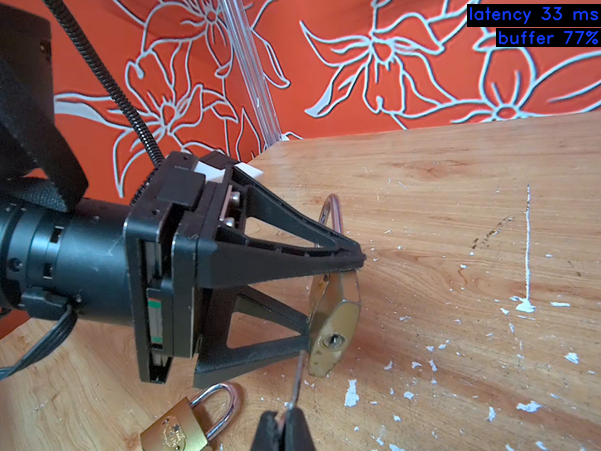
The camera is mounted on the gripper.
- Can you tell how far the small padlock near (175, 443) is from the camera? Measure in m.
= 0.213
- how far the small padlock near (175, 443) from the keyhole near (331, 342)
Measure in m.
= 0.143
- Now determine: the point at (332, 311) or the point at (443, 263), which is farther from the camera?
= point at (443, 263)
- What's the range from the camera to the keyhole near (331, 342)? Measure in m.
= 0.160
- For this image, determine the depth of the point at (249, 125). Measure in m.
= 0.819
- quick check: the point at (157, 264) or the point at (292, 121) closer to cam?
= point at (157, 264)
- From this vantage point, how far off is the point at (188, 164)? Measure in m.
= 0.156
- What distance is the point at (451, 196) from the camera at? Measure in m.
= 0.394
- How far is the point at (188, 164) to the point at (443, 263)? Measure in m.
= 0.247
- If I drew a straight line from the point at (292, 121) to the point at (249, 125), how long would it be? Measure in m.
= 0.107
